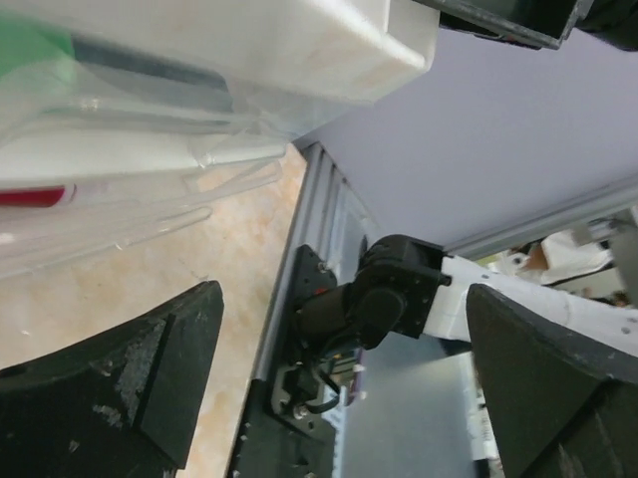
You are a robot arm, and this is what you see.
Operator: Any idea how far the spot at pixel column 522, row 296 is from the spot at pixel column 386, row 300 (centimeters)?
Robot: 11.1 centimeters
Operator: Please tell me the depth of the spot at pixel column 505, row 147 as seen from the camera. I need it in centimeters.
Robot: 62.1 centimeters
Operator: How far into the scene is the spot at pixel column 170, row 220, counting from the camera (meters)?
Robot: 0.343 meters
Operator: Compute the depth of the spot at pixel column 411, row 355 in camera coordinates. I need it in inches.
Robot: 26.1 inches
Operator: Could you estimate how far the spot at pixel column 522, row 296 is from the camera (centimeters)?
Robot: 34.0 centimeters
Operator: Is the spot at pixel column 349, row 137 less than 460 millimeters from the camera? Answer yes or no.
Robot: No
